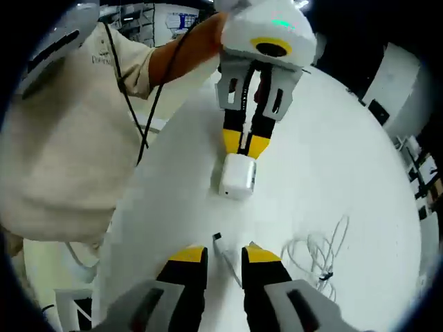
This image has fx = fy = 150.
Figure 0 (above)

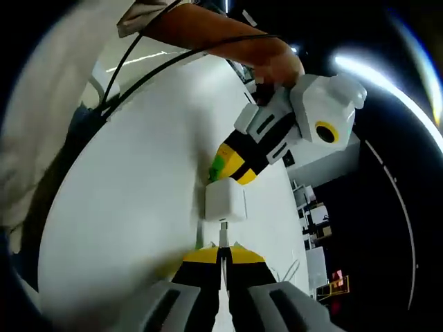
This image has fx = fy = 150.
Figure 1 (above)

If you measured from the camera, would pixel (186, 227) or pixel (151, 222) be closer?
pixel (151, 222)
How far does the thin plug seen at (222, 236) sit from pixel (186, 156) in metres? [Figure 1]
about 0.090 m
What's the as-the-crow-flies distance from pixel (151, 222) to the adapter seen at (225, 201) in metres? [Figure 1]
about 0.071 m
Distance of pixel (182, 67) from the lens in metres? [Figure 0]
about 0.218 m
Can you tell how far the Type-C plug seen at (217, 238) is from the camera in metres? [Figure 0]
about 0.140 m
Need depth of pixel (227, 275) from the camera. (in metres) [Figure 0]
about 0.121 m
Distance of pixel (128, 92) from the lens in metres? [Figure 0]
about 0.238 m
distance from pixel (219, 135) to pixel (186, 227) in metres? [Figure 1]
about 0.182 m
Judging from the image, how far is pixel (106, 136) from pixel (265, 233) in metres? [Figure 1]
about 0.304 m
